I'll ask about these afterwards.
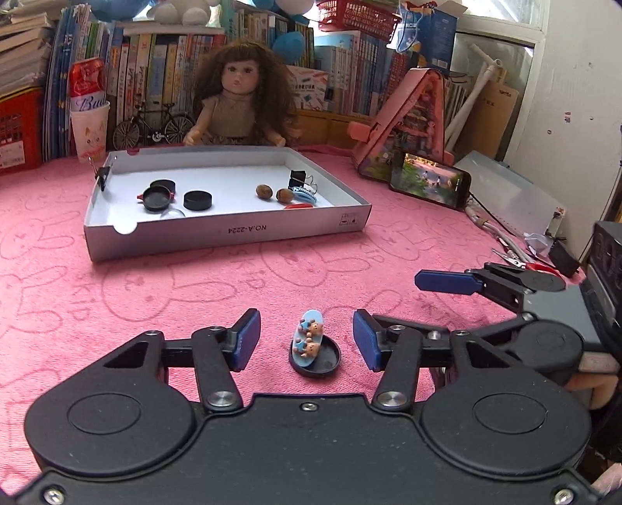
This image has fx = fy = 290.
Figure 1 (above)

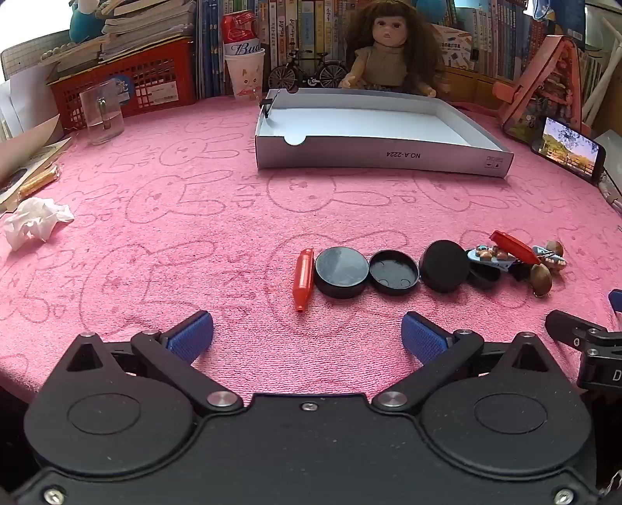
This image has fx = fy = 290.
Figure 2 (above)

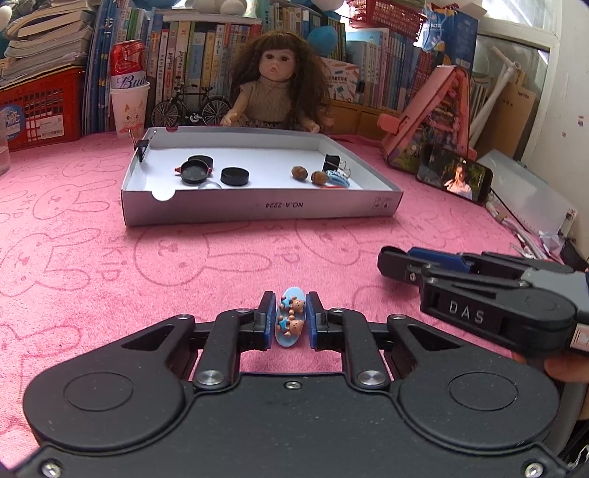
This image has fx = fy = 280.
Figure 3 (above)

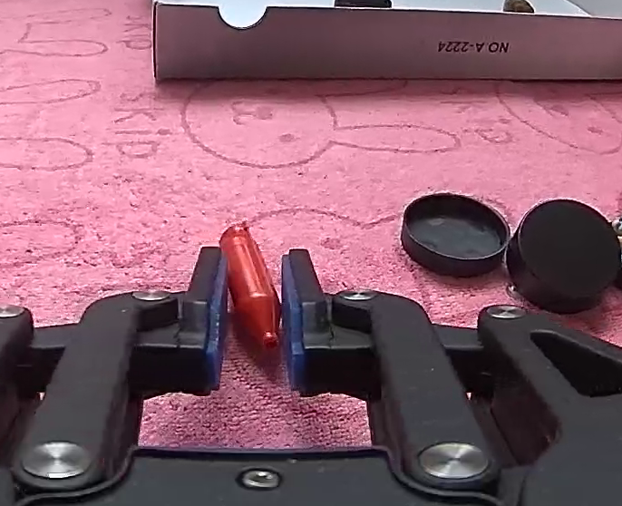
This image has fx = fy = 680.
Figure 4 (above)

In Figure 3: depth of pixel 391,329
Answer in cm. roughly 9.2 centimetres
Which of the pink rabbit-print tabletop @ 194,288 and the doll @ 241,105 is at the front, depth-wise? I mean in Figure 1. the pink rabbit-print tabletop
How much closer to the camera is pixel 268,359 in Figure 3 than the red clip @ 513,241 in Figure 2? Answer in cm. 2.3 centimetres
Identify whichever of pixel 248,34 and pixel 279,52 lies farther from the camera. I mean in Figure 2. pixel 279,52
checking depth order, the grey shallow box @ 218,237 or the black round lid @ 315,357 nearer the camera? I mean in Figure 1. the black round lid
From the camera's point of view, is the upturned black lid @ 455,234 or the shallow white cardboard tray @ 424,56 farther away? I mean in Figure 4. the shallow white cardboard tray
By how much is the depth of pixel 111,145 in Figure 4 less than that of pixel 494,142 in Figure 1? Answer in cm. 44.4 centimetres
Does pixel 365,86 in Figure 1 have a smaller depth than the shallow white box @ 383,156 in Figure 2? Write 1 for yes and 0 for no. 0
